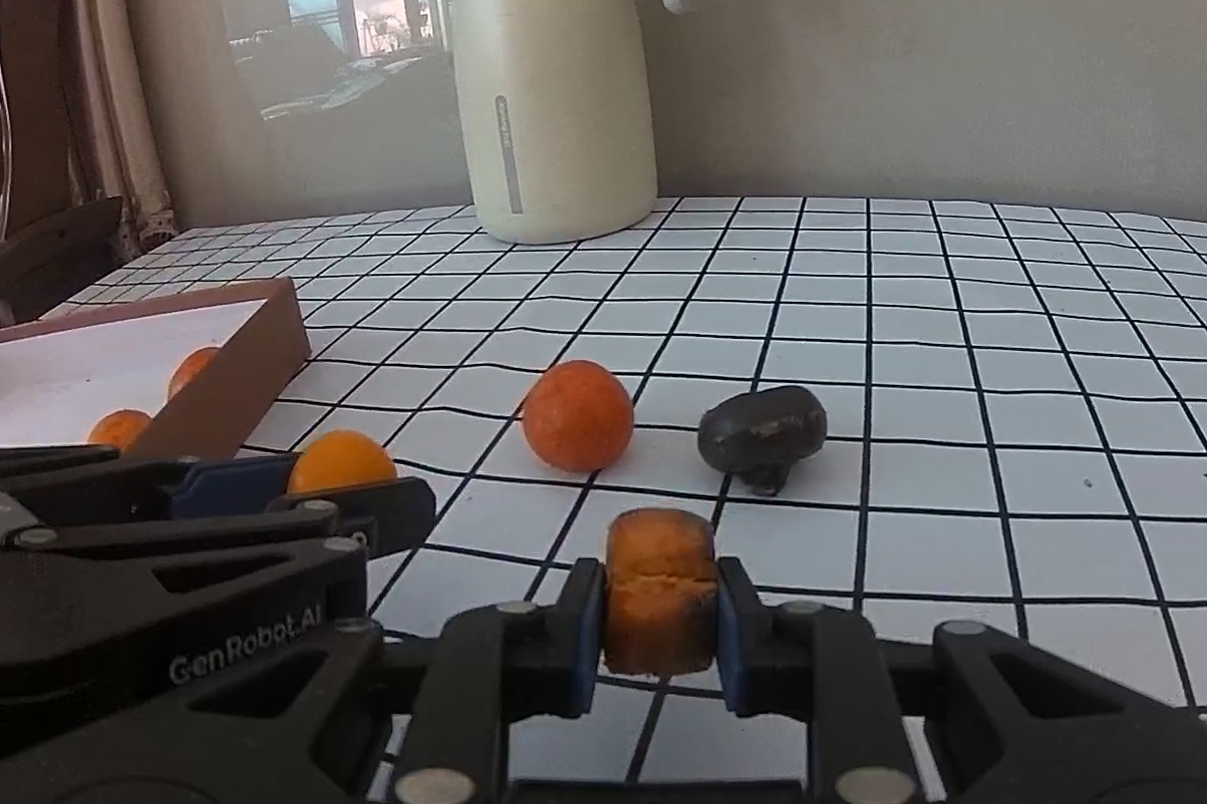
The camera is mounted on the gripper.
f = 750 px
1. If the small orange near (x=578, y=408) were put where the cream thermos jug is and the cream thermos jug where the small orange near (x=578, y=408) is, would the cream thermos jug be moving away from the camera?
No
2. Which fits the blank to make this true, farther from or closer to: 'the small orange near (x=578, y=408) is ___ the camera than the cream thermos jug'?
Closer to
